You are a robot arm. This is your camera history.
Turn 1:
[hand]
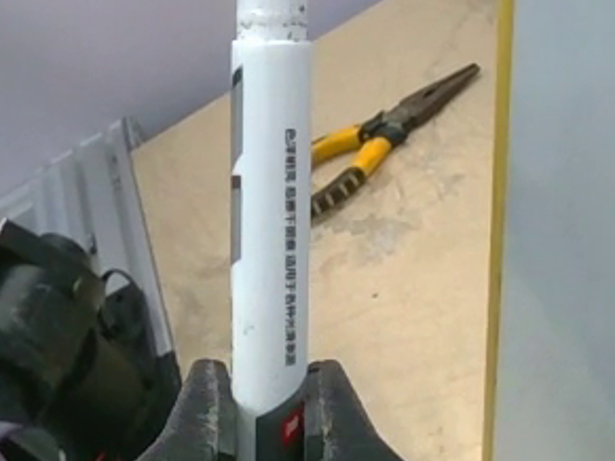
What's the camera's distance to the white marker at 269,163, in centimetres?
about 11.3 cm

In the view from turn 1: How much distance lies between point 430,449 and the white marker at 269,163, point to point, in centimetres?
about 36.7 cm

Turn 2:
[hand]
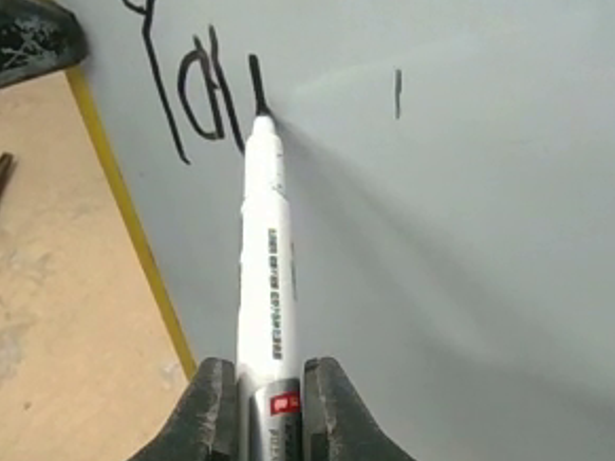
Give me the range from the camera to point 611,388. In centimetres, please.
about 19.2 cm

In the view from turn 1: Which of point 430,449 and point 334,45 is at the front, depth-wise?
point 430,449

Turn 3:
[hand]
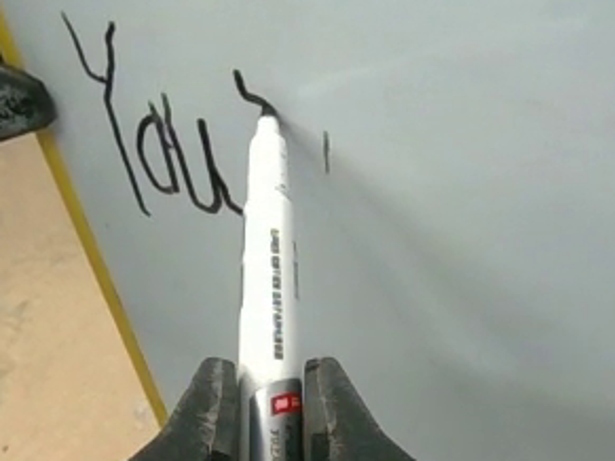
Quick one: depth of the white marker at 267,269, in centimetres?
about 15.8 cm

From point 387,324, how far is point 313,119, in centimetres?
about 5.6 cm

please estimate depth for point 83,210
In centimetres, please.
about 27.1 cm

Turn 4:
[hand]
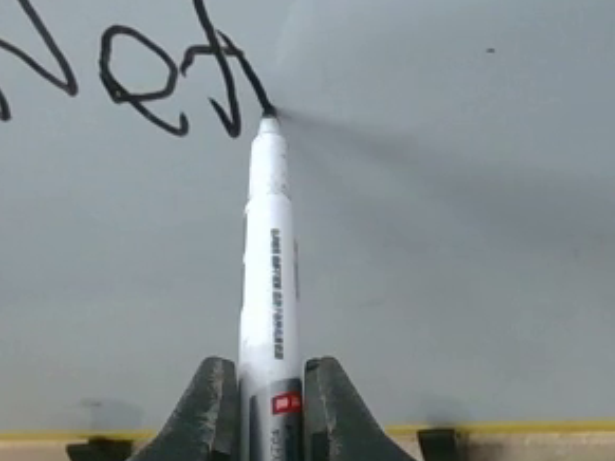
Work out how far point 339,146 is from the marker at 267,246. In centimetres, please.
about 5.2 cm

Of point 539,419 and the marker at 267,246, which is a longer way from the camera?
point 539,419

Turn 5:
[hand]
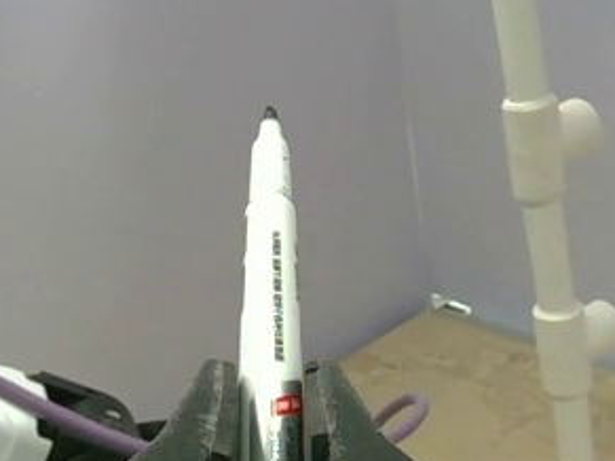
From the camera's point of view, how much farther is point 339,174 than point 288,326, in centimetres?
about 81.1 cm

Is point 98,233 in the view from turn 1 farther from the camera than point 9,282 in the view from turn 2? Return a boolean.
true

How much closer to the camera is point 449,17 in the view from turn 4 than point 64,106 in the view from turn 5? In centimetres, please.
59.0 cm

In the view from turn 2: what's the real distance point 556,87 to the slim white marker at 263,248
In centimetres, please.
about 5.7 cm

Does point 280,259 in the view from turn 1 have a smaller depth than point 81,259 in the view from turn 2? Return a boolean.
true

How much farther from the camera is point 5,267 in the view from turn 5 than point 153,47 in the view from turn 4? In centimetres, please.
56.0 cm

